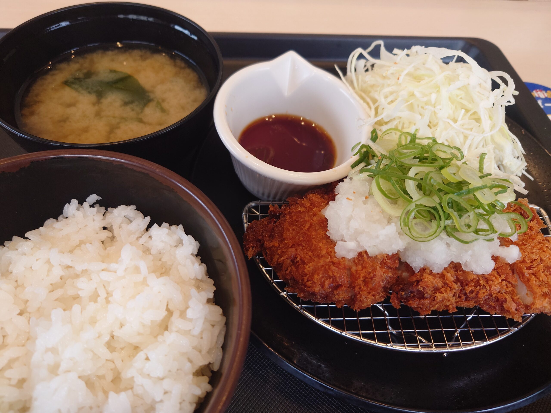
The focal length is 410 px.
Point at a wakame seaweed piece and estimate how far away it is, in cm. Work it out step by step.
Position in the image: (109, 85)
Edge pixels: (69, 77), (150, 97)
Span in pixels = √((150 − 69)² + (97 − 77)²) = 83 px
Physical span ≈ 4.1 cm
Depth = focal length × physical span / span in pixels = 410 × 4.1 / 83 = 20.3 cm
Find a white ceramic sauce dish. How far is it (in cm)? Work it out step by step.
Position in the image: (290, 99)
Edge pixels: (214, 112), (368, 129)
Span in pixels = √((368 − 214)² + (129 − 112)²) = 155 px
Physical span ≈ 7.9 cm
Depth = focal length × physical span / span in pixels = 410 × 7.9 / 155 = 20.9 cm
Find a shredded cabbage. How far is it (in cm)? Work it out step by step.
Position in the image: (440, 103)
Edge pixels: (349, 58), (524, 152)
Span in pixels = √((524 − 349)² + (152 − 58)²) = 199 px
Physical span ≈ 10.9 cm
Depth = focal length × physical span / span in pixels = 410 × 10.9 / 199 = 22.5 cm
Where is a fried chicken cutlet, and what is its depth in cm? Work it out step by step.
Position in the image: (317, 255)
Edge pixels: (256, 221), (386, 297)
Span in pixels = √((386 − 256)² + (297 − 221)²) = 151 px
Physical span ≈ 6.1 cm
Depth = focal length × physical span / span in pixels = 410 × 6.1 / 151 = 16.6 cm
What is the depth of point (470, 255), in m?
0.172
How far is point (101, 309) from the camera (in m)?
0.139
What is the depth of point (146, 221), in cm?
15.3
